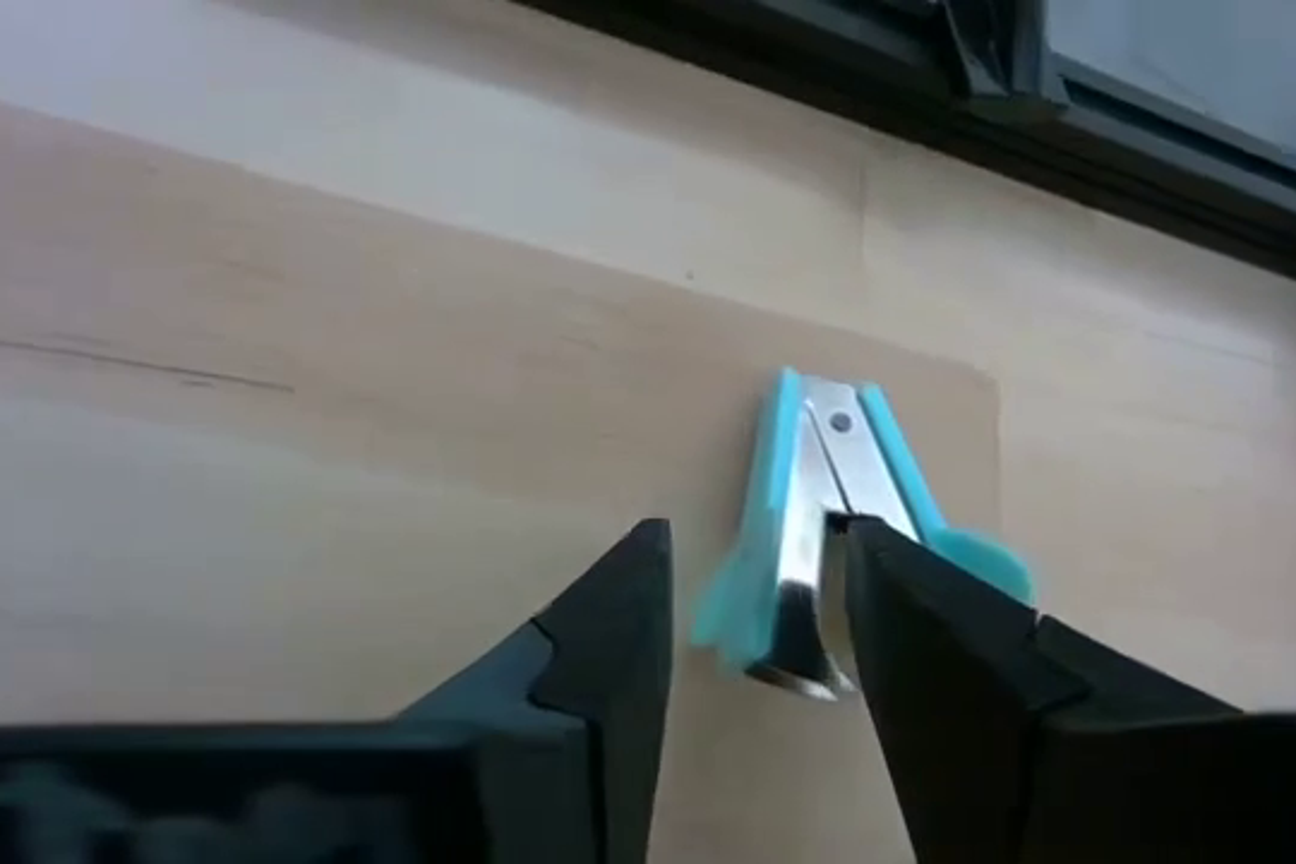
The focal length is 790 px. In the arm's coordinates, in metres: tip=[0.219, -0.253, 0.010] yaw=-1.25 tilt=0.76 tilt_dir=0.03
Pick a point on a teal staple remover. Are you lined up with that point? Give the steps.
Teal staple remover: pixel (819, 519)
Where the gripper would land if lowered vertically: (760, 573)
Error right in the picture ≈ 0.009 m
Error up in the picture ≈ 0.009 m
Picture right, in the arm's axes = (cos(yaw), sin(yaw)) = (cos(-1.25), sin(-1.25)) = (0.315, -0.949)
Picture up, in the arm's axes = (-sin(yaw), cos(yaw)) = (0.949, 0.315)
Move = error right × picture right + error up × picture up = 0.009 × (0.315, -0.949) + 0.009 × (0.949, 0.315) = (0.011, -0.006) m
New position = tip + move = (0.219, -0.253) + (0.011, -0.006) = (0.230, -0.259) m
Length of the move = √(0.011² + (-0.006)²) = 0.013 m
Lined up (within 0.02 m)? 0.013 < 0.02, so yes
